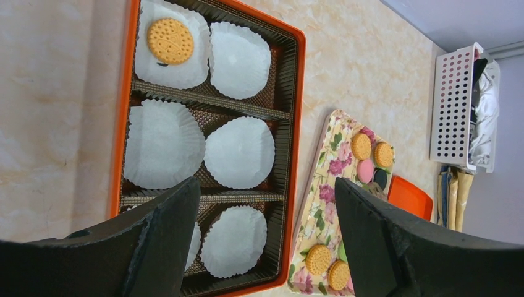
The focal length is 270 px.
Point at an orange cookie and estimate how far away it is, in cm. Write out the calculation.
Position in the image: (170, 38)
Edges: (155, 56), (185, 26)
Size in pixels = √((185 − 155)² + (56 − 26)²) = 42 px
True size ≈ 4.8 cm
Distance from the camera = focal length × true size / size in pixels = 270 × 4.8 / 42 = 30.9 cm
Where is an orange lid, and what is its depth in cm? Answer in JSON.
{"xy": [408, 197], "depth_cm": 61.6}
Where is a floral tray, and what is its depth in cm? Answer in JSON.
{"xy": [317, 230], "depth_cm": 43.6}
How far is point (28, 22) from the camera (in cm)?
23.1
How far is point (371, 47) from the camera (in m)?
0.521
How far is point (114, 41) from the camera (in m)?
0.268
